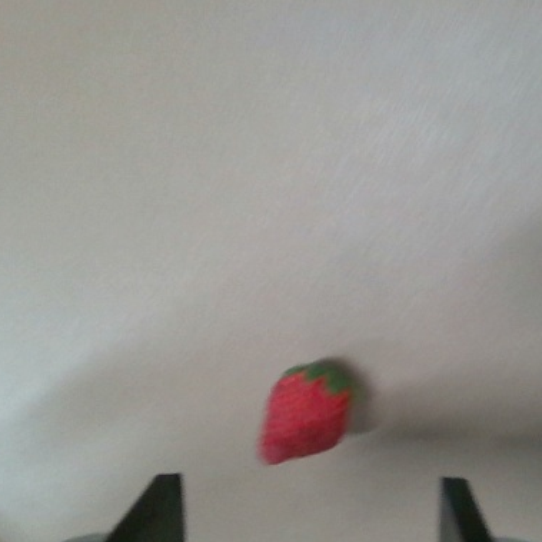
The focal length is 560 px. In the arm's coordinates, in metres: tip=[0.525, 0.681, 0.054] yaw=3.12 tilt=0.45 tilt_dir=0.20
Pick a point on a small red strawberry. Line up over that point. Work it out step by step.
Small red strawberry: pixel (311, 398)
Going straight down, the gripper lands at: (382, 424)
Gap right in the picture: about -0.019 m
Gap up in the picture: about 0.016 m
Picture right, in the arm's axes = (cos(yaw), sin(yaw)) = (cos(3.12), sin(3.12)) = (-1.000, 0.022)
Picture up, in the arm's axes = (-sin(yaw), cos(yaw)) = (-0.022, -1.000)
Move = gap right * picture right + gap up * picture up = -0.019 * (-1.000, 0.022) + 0.016 * (-0.022, -1.000) = (0.019, -0.016) m
Target = tip + move = (0.525, 0.681) + (0.019, -0.016) = (0.544, 0.665) m
Length of the move = sqrt(0.019^2 + (-0.016)^2) = 0.025 m
Lined up to begin with (within 0.02 m)? 0.025 >= 0.02, so no
